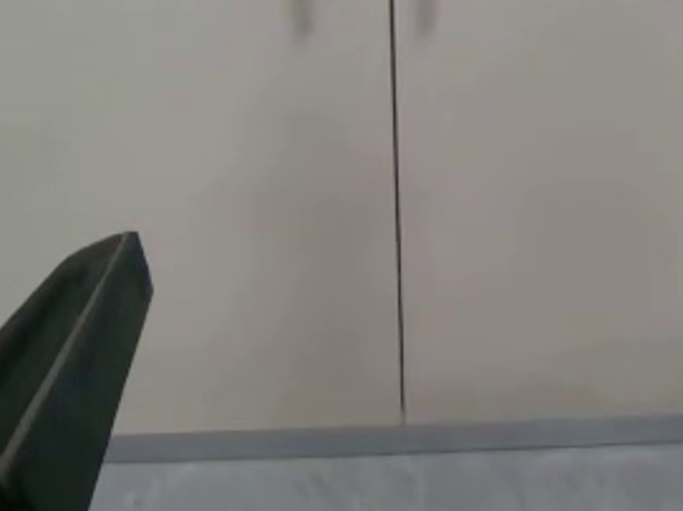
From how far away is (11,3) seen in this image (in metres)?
0.564

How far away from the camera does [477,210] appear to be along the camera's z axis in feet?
2.148

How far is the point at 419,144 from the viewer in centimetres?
62.0

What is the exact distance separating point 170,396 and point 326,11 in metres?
0.412

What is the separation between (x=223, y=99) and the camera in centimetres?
60.2

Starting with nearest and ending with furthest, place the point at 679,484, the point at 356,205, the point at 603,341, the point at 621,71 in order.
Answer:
1. the point at 621,71
2. the point at 356,205
3. the point at 603,341
4. the point at 679,484

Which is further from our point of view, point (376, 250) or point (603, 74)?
point (376, 250)

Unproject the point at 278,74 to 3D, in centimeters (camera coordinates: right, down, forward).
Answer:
(-4.4, -12.7, 58.8)

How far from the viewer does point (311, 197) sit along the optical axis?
65.3cm

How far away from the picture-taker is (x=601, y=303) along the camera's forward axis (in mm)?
712

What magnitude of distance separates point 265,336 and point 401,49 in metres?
0.298

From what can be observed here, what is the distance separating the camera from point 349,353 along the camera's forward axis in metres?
0.758

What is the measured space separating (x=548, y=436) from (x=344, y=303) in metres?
0.316

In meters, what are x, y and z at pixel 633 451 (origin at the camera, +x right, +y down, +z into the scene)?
(0.323, 0.217, 0.881)

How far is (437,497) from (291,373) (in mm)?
223

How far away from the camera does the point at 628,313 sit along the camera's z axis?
71.9 cm

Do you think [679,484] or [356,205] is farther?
[679,484]

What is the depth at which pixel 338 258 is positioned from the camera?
691 mm

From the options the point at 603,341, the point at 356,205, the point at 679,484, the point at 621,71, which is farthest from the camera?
the point at 679,484

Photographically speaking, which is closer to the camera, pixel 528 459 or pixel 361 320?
pixel 361 320

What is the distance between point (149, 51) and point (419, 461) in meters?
0.528

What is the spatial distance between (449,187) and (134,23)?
0.256m

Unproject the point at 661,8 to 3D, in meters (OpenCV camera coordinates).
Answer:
(0.215, -0.166, 0.546)
